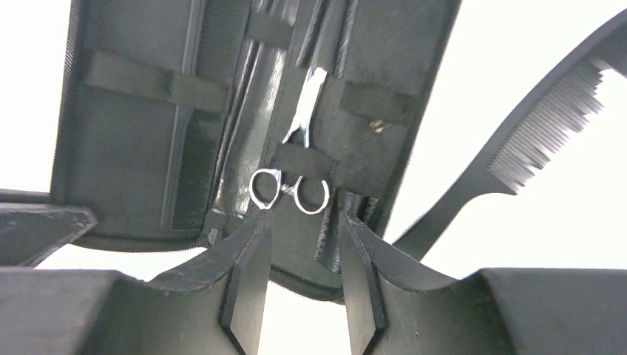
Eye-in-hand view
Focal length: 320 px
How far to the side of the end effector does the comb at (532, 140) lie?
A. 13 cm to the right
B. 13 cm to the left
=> A
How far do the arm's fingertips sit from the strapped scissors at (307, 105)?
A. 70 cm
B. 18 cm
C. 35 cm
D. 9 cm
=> D
